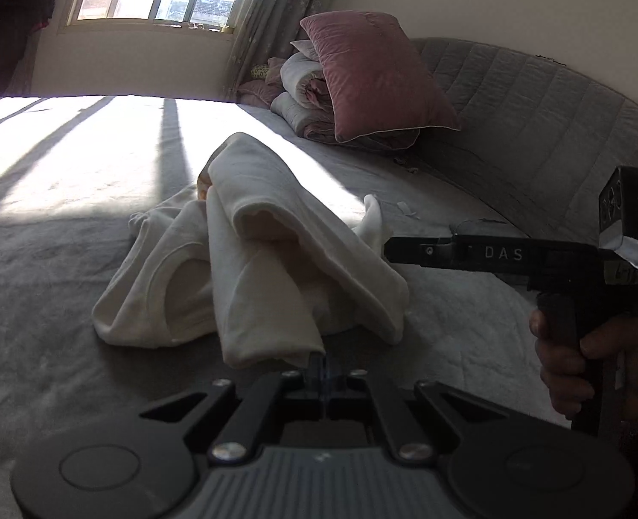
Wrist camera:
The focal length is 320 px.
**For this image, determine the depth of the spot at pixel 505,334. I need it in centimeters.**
34.6 cm

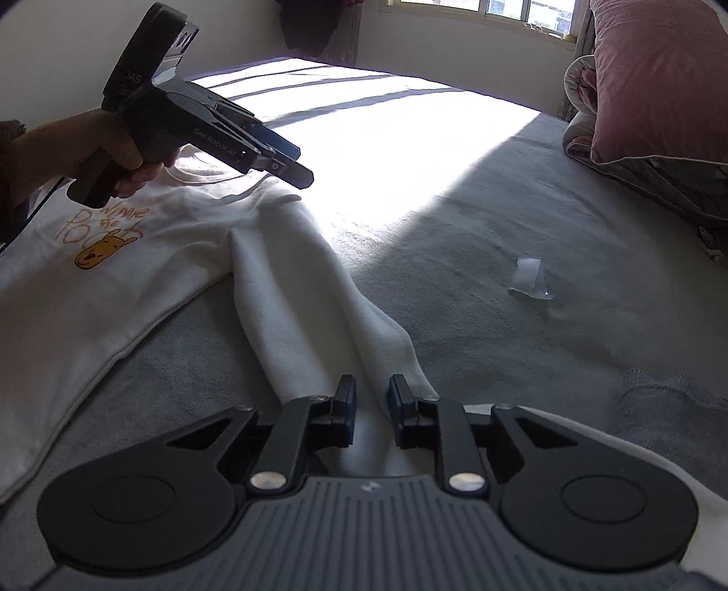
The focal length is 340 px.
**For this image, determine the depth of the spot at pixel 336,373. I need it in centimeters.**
14.9 cm

